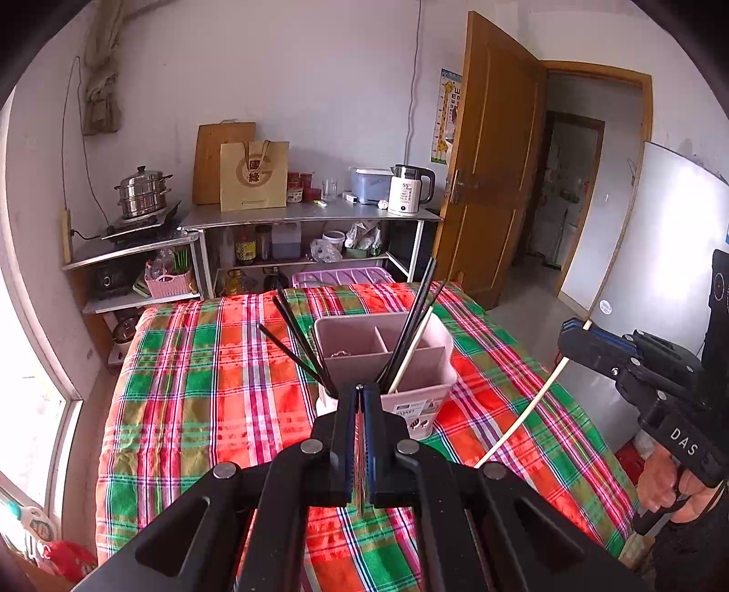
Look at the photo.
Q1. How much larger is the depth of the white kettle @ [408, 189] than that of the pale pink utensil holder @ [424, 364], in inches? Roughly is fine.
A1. Depth difference is 33 inches.

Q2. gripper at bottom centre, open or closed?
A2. closed or nearly closed

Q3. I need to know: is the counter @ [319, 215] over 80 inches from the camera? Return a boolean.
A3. false

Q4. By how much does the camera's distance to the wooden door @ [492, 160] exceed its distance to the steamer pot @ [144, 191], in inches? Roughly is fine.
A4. My estimate is 15 inches.

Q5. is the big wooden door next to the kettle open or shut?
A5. It's open.

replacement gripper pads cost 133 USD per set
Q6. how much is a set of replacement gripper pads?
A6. A set costs 133 USD.

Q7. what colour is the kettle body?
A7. The kettle body is white.

